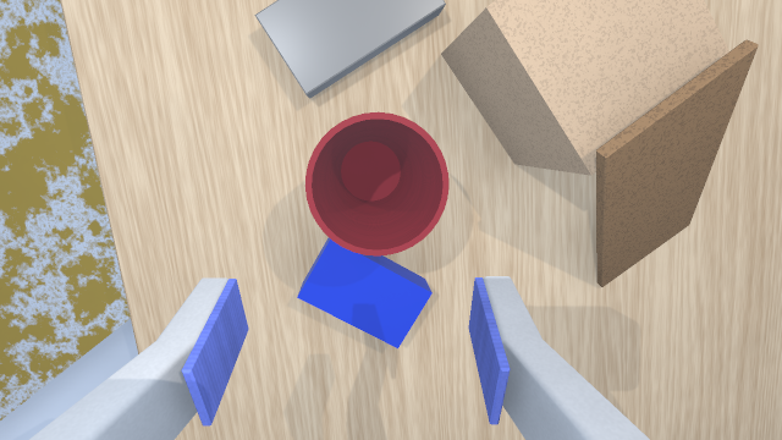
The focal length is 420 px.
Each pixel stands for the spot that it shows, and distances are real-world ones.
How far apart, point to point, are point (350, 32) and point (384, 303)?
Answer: Around 173 mm
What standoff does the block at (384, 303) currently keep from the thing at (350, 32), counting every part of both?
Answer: Around 91 mm
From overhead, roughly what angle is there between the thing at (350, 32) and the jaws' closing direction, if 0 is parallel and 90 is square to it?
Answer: Around 32 degrees
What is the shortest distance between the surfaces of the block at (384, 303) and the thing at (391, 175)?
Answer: Around 22 mm
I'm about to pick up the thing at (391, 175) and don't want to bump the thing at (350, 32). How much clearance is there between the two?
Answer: Around 37 mm
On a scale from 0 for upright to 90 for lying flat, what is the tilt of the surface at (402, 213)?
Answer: Around 6 degrees
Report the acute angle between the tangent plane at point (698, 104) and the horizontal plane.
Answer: Around 42 degrees
